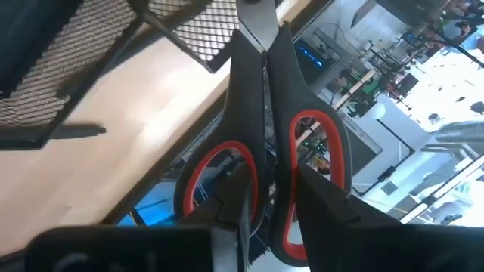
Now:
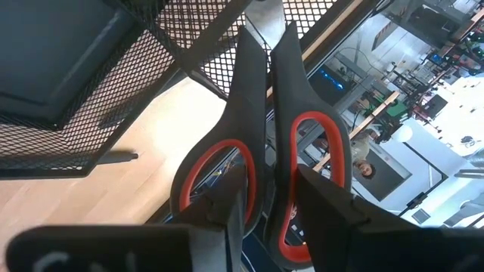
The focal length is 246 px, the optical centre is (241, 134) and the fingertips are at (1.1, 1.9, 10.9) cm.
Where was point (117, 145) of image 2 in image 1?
[78, 116]
